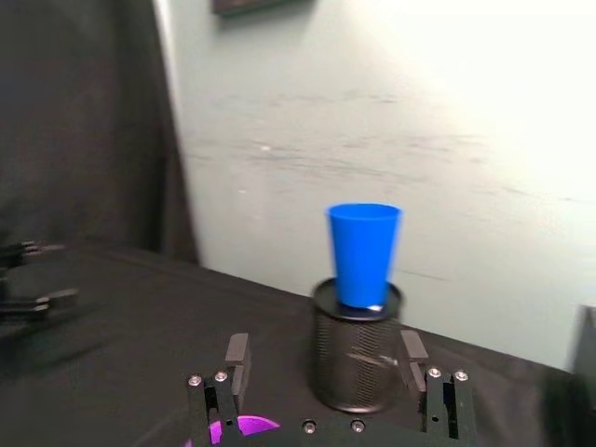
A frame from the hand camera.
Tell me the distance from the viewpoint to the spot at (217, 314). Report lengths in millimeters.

495

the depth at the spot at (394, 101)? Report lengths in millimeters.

658

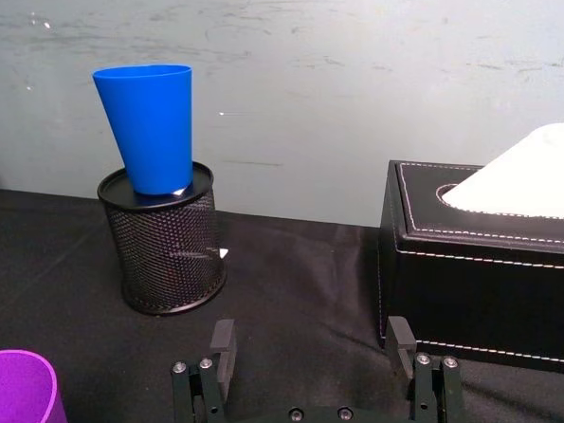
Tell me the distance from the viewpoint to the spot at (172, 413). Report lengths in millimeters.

220

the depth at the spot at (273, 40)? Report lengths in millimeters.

582

